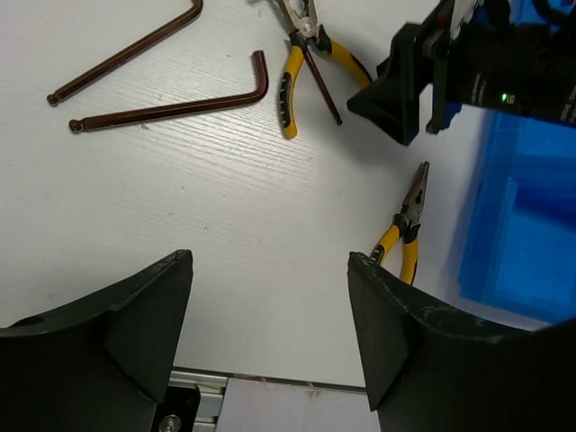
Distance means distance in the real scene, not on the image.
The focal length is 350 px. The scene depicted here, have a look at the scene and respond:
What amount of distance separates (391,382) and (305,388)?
31.5 cm

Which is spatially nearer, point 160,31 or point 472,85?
point 472,85

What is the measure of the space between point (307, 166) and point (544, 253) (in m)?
0.359

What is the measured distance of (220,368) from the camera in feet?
1.132

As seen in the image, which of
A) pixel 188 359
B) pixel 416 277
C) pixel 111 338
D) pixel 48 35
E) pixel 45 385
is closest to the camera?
pixel 45 385

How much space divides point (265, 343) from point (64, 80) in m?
0.298

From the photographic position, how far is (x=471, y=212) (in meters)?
0.428

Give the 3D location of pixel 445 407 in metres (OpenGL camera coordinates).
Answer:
(0.031, -0.035, -0.066)

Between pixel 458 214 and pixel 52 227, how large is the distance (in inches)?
16.71

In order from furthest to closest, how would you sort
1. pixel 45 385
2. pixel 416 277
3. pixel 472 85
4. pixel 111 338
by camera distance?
1. pixel 416 277
2. pixel 472 85
3. pixel 111 338
4. pixel 45 385

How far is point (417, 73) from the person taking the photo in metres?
0.253

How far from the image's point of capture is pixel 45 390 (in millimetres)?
61

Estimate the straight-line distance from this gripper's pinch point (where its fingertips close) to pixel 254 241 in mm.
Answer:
199

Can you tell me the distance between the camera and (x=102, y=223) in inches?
11.98

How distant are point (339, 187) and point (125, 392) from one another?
30.9 centimetres

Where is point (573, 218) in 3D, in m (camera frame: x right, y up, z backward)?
(0.400, 0.002, -0.478)

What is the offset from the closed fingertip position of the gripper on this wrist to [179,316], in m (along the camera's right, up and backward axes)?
(-0.033, -0.020, 0.015)

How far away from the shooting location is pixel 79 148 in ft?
0.966

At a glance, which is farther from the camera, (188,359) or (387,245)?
(387,245)

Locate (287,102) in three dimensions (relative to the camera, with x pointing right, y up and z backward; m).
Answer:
(0.006, 0.111, -0.334)

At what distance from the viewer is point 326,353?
38.0cm

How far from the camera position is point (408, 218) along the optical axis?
38.8 centimetres

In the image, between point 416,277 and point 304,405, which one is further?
point 416,277

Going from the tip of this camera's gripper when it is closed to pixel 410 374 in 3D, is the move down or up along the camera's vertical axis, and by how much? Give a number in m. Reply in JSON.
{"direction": "down", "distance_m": 0.018}

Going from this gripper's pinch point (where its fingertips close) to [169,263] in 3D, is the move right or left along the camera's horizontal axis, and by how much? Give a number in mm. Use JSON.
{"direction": "left", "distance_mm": 34}

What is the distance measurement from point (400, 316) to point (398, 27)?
1.274ft

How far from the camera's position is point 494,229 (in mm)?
378
